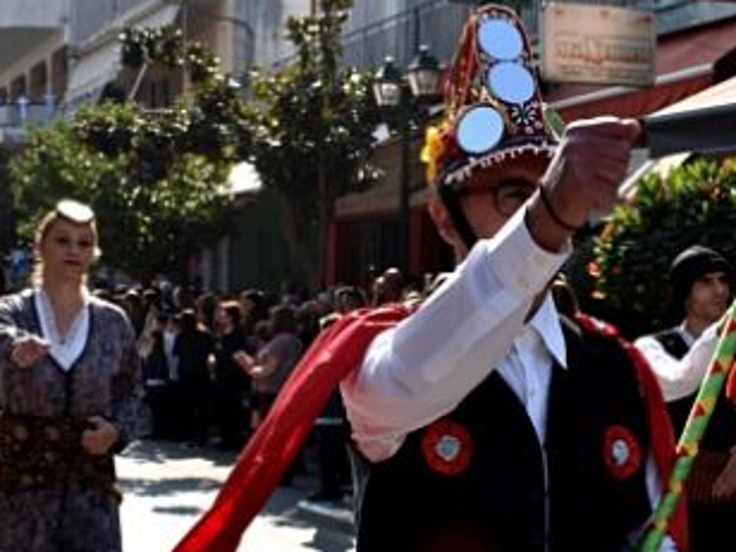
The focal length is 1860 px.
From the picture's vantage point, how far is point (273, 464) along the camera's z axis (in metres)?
3.03

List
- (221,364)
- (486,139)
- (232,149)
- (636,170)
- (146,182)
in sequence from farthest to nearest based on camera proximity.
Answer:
1. (146,182)
2. (232,149)
3. (221,364)
4. (636,170)
5. (486,139)

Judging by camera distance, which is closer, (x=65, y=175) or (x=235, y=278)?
(x=65, y=175)

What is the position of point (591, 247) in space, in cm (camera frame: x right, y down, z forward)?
(133, -17, 1104)

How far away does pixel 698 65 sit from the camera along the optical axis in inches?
687

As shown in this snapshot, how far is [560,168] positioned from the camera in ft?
8.05

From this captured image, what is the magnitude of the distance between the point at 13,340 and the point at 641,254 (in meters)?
4.55

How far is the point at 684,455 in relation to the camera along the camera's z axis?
2967 mm

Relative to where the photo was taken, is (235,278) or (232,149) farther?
(235,278)

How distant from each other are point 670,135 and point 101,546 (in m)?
7.21

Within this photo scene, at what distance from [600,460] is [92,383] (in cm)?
359

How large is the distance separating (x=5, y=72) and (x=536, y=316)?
222ft

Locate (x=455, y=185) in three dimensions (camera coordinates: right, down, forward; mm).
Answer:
(144, -149, 3077)

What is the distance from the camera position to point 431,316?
8.60 ft

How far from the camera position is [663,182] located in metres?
10.1

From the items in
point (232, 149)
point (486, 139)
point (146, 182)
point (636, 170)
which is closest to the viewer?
point (486, 139)

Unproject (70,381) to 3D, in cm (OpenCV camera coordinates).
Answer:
(-100, 36, 631)

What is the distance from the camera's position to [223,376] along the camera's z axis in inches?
814

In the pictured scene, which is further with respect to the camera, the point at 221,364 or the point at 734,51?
the point at 221,364

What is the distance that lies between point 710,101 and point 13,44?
5213cm

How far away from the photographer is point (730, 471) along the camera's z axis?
6557 mm

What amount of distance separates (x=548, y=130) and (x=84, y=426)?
3577 mm

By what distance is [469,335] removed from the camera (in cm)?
257
